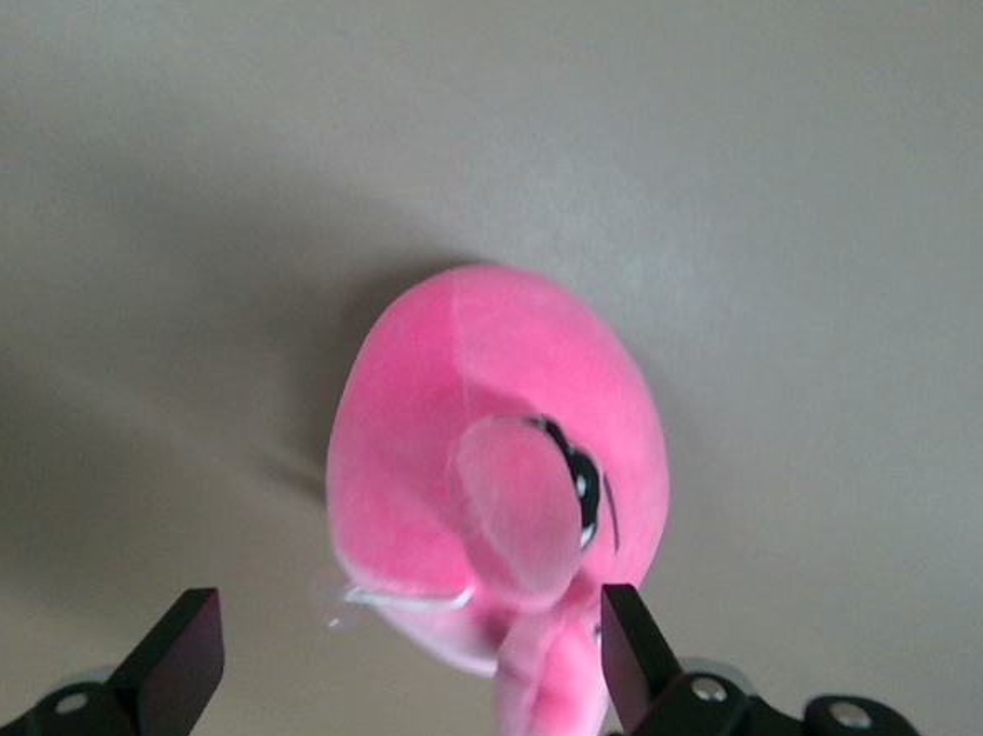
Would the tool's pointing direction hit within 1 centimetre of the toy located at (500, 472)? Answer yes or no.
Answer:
No
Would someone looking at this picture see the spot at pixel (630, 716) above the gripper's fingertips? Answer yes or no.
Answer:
No
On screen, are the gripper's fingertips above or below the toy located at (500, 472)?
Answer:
Below
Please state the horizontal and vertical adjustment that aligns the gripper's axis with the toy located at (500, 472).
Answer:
1.0 inches right / 1.0 inches up
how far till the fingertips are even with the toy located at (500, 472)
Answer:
Approx. 1.0 inches
